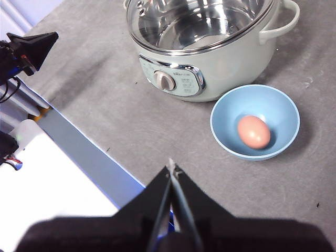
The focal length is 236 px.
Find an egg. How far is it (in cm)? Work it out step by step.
Position in the image: (254, 131)
Edges: (240, 119), (267, 145)
Size in the image = sqrt((267 - 240)^2 + (145 - 119)^2) = 37 px
Physical size: about 5.5 cm
Depth = focal length * physical size / size in the image = 236 * 5.5 / 37 = 35.1 cm
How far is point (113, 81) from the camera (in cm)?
53.2
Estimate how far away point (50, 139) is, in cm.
50.7
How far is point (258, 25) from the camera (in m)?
0.32
